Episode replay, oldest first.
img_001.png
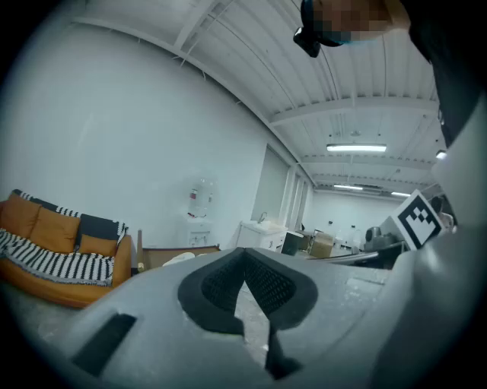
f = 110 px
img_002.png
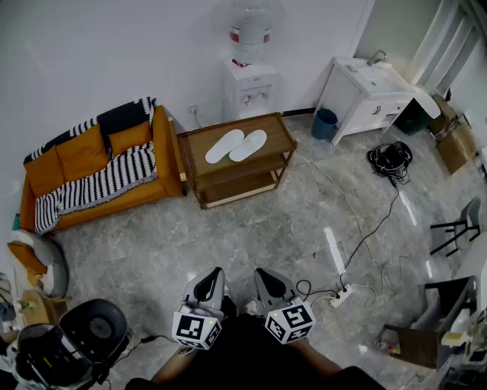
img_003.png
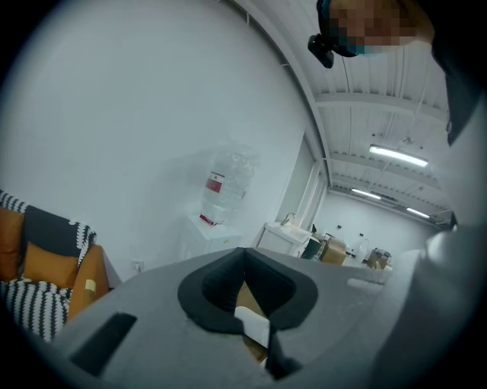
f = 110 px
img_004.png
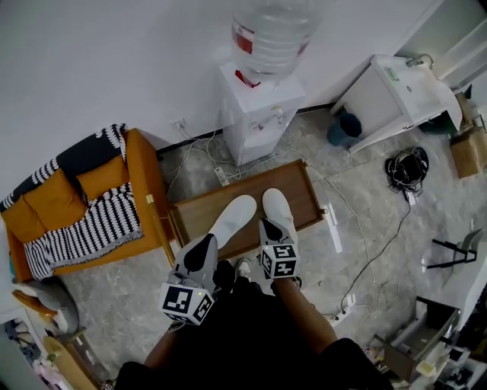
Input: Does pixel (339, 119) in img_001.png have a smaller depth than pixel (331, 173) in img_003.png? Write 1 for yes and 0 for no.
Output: 1
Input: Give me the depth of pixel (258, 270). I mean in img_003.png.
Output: 0.09 m
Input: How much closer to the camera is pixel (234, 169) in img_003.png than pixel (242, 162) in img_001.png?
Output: 1.29 m
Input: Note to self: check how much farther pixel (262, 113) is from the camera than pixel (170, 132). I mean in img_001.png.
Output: 0.82 m
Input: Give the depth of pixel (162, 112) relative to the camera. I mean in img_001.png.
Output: 0.97 m
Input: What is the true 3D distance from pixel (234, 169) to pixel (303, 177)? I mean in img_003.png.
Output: 2.55 m
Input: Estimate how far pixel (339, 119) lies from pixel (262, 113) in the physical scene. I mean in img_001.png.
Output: 1.53 m
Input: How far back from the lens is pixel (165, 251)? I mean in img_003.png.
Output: 0.69 m
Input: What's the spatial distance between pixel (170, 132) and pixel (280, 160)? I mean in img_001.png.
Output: 2.98 m
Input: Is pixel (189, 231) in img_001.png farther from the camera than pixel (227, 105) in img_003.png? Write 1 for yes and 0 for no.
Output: 1
